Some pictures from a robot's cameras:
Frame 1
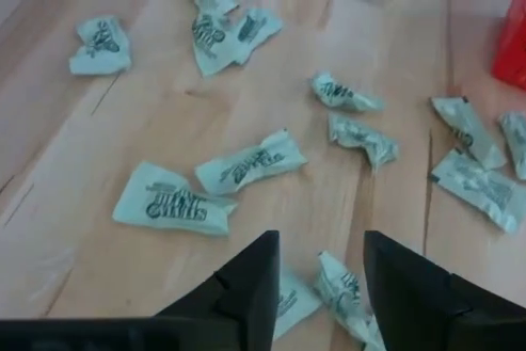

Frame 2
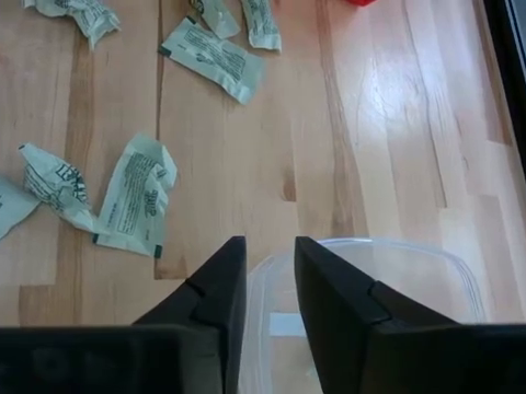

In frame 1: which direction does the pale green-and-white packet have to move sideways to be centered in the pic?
left
